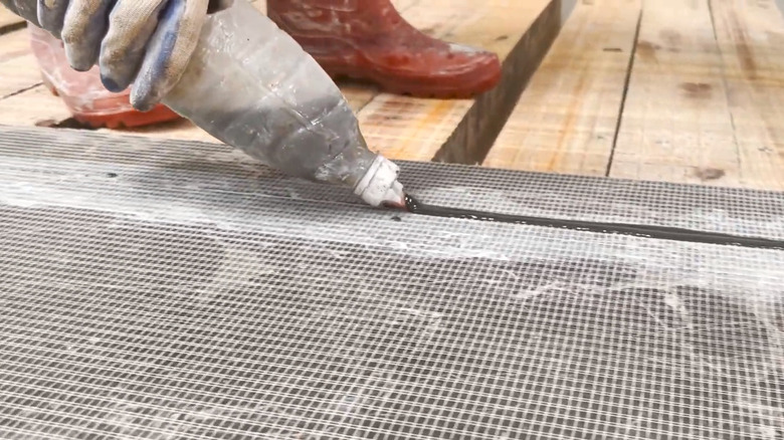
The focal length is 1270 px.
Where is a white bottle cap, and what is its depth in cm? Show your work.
Position in the image: (381, 184)
Edge pixels: (376, 156), (384, 203)
Apparent size = √((384 - 376)² + (203 - 156)²) = 48 px
True size ≈ 3.1 cm
Depth = focal length · true size / apparent size = 1270 · 3.1 / 48 = 82.0 cm
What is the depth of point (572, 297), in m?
0.726
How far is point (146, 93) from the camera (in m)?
0.724
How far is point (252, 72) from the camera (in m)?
0.775
